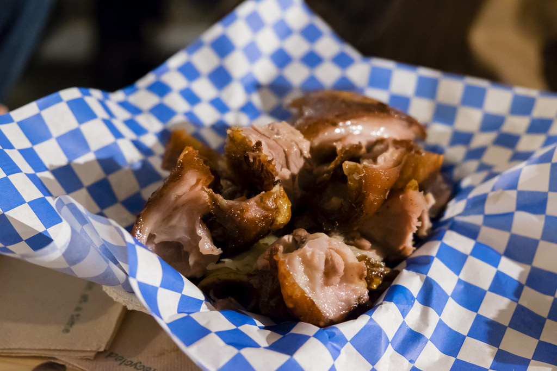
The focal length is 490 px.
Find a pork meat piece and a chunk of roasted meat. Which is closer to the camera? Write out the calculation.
Pork meat piece: pixel (350, 120), depth ≈ 23.8 cm
Chunk of roasted meat: pixel (364, 183), depth ≈ 20.6 cm
Comparison: 20.6 < 23.8
Answer: chunk of roasted meat
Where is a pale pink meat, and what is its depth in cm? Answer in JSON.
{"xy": [180, 218], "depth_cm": 20.1}
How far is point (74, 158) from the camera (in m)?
0.241
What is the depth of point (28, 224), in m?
0.192
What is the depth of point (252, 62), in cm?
33.9
